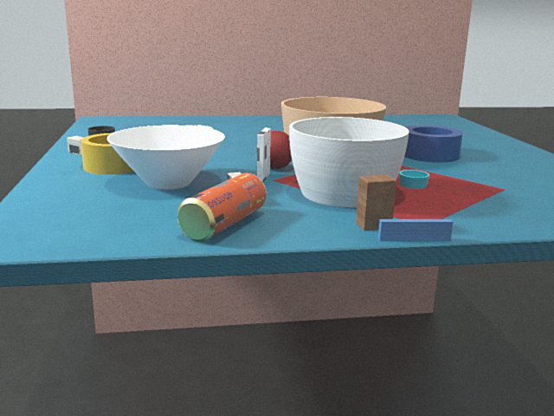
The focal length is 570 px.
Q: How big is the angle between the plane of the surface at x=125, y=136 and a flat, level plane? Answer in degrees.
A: 58 deg
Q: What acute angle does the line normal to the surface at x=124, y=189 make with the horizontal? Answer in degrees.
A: 90 deg
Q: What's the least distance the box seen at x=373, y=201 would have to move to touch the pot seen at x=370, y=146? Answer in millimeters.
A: 39 mm
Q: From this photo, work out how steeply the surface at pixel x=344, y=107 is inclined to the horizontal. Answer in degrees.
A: 83 deg
